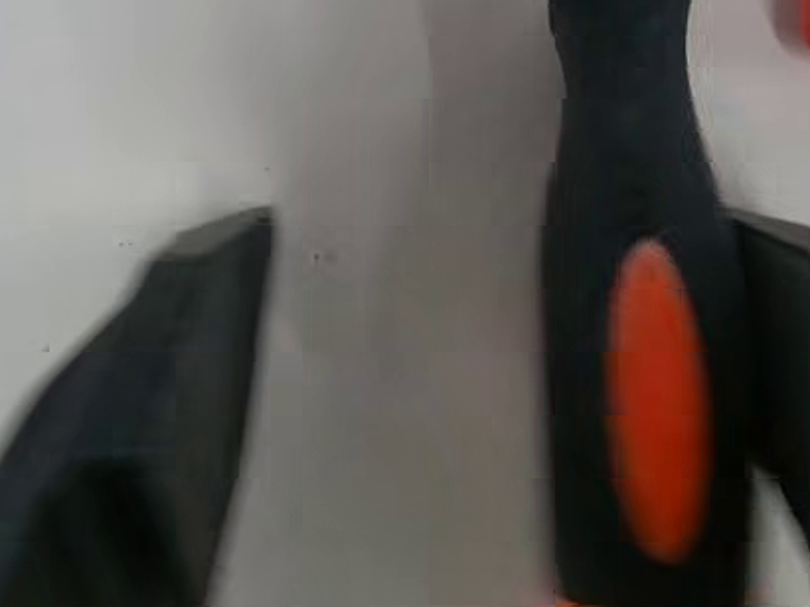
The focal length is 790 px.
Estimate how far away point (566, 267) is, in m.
0.088
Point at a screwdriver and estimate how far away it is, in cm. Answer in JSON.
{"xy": [647, 331], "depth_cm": 8.3}
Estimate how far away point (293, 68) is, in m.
0.110
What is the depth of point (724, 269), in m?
0.084
